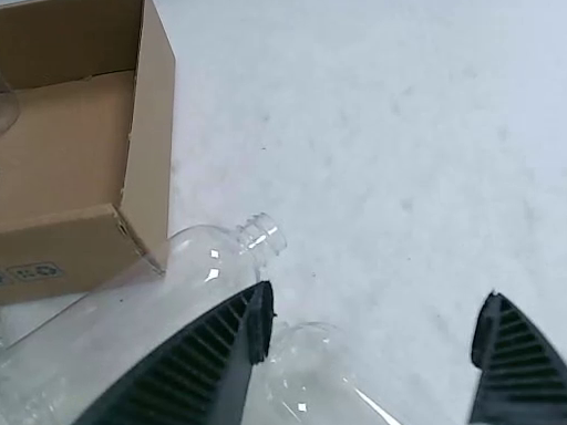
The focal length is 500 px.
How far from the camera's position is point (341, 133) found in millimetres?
256

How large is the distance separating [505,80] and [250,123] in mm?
134

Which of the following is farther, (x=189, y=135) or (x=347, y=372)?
(x=189, y=135)

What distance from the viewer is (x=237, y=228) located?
23.0 centimetres

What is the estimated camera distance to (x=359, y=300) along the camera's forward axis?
20.6 centimetres

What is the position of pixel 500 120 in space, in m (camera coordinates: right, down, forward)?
(0.106, -0.045, 0.247)

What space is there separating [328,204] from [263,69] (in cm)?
10.3

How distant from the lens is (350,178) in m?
0.239

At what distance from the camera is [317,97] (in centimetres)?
27.2

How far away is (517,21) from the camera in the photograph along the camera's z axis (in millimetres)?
284

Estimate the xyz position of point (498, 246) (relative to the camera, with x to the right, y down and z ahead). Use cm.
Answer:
(9.1, 1.4, 21.1)

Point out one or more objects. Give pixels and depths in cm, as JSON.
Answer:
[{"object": "box", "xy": [146, 133], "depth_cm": 22.6}]

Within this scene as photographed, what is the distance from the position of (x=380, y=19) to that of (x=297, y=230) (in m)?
0.152

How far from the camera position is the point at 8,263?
0.202 metres

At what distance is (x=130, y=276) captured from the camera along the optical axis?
0.712 feet

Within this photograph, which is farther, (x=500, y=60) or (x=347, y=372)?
(x=500, y=60)

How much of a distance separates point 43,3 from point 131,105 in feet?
0.214
